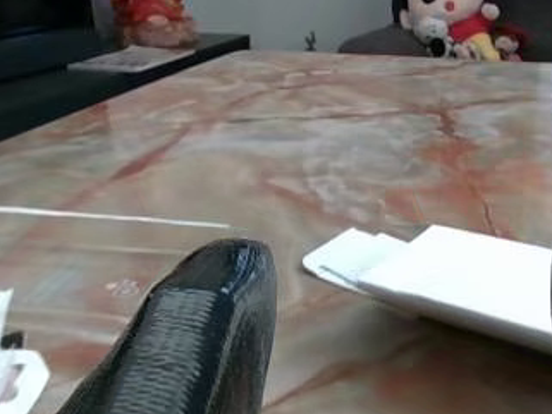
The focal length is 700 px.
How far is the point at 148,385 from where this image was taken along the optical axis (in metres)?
0.064

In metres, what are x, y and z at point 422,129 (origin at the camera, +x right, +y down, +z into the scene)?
(0.125, -0.065, 0.579)

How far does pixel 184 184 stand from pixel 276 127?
0.147 metres

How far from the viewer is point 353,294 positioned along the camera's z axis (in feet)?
1.080

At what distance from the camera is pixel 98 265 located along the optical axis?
0.373 metres

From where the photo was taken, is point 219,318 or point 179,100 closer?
point 219,318

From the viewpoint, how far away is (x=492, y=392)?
255 mm

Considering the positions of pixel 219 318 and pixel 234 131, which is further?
pixel 234 131

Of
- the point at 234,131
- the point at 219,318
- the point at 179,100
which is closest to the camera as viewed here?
the point at 219,318

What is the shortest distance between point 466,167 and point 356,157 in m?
0.083

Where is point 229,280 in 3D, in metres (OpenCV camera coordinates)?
(-0.005, 0.009, 0.081)

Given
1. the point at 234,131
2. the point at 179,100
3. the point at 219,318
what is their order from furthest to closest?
the point at 179,100, the point at 234,131, the point at 219,318

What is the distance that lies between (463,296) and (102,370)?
0.200 metres

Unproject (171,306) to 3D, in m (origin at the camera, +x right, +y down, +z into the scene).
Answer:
(-0.011, 0.011, 0.075)

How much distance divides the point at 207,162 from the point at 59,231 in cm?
13.8

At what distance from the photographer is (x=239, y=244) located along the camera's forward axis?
9.5 centimetres

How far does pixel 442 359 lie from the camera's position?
27.7 cm

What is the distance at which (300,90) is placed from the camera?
73.4 cm

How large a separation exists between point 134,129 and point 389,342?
39.0 centimetres

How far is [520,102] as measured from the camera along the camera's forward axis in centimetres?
65.6

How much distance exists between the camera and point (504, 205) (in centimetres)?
41.7

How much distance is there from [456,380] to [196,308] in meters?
0.213
